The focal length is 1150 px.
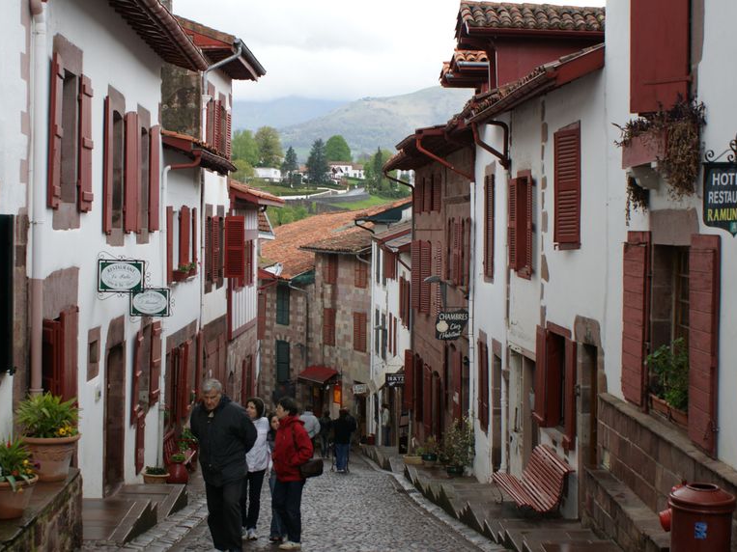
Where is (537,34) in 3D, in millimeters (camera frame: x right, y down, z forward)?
(2616, -3745, 17878)

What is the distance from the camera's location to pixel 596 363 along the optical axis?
12.7 meters

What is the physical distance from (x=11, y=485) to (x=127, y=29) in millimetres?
8074

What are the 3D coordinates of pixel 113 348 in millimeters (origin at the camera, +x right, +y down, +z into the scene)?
(-3236, 925, 14618)

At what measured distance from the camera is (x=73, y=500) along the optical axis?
31.6 ft

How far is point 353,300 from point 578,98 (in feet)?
99.5

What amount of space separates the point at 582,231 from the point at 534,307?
106 inches

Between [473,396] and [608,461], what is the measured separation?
27.3 feet

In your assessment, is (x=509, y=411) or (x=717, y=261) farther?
(x=509, y=411)

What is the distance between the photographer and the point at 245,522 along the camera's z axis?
11.9m

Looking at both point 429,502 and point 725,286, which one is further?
point 429,502

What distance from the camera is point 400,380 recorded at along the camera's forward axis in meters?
30.6

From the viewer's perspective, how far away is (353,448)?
40903 mm

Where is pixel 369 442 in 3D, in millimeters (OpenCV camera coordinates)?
(33, 5695, 39439)

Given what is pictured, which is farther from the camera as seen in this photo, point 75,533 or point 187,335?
point 187,335

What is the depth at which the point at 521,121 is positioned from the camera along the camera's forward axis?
15.9 metres

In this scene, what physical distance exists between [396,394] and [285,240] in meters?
23.2

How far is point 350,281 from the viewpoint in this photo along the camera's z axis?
4300 cm

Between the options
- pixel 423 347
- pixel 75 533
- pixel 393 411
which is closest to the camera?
pixel 75 533

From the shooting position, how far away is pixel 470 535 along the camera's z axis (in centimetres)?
1306

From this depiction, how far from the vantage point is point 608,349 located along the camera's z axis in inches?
461

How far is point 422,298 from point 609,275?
14.9 m

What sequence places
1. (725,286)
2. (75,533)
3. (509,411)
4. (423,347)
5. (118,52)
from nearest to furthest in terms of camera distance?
(725,286), (75,533), (118,52), (509,411), (423,347)
